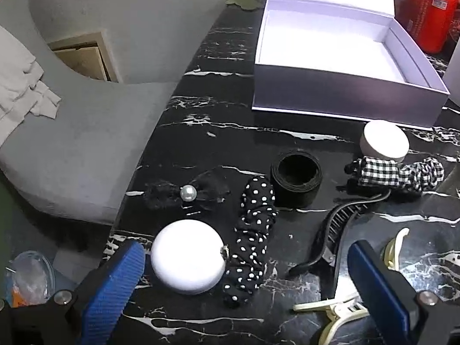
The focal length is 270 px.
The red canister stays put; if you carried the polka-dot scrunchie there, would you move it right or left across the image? right
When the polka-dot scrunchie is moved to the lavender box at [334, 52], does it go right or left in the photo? right
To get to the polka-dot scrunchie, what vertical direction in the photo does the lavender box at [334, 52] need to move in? down
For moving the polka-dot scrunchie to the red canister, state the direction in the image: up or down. up
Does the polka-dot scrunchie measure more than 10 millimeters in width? yep
